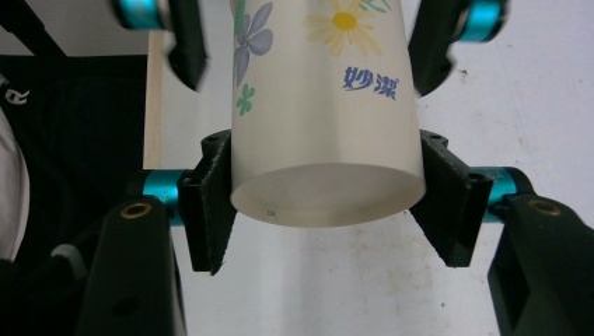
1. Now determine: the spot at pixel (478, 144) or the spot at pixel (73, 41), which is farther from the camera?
the spot at pixel (73, 41)
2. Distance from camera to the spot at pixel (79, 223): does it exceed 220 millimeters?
yep
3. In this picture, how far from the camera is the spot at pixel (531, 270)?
58 millimeters
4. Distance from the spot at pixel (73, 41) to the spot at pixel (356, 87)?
1173 millimeters
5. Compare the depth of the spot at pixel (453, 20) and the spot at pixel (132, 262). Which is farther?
the spot at pixel (453, 20)
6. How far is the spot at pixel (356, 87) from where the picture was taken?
72 millimeters
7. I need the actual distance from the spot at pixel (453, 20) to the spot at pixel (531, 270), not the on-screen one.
80 millimeters
